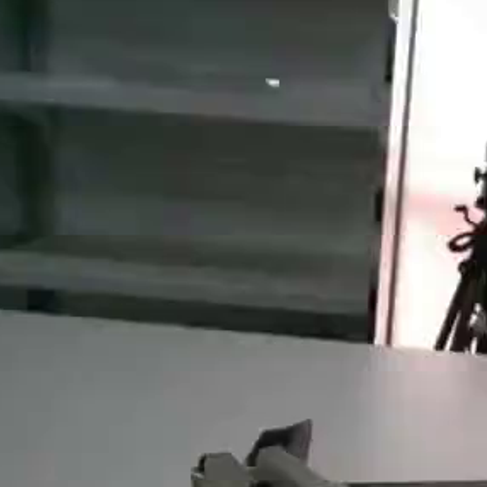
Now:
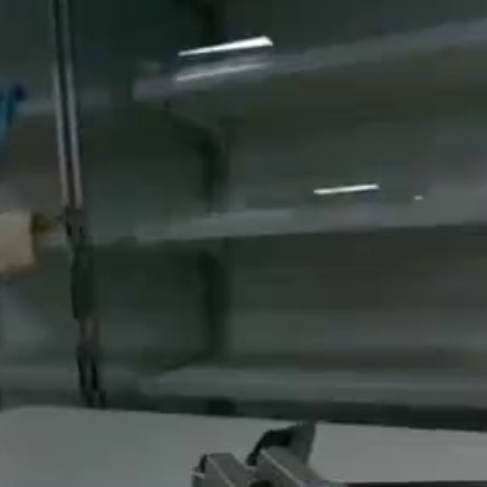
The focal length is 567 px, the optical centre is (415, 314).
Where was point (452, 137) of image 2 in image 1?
[322, 26]
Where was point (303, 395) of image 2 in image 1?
[148, 291]
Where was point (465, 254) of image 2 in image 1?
[327, 156]
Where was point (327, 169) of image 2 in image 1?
[178, 39]
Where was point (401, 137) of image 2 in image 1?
[265, 16]
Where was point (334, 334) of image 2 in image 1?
[180, 227]
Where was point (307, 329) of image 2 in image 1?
[149, 218]
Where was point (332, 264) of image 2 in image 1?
[181, 150]
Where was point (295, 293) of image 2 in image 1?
[135, 177]
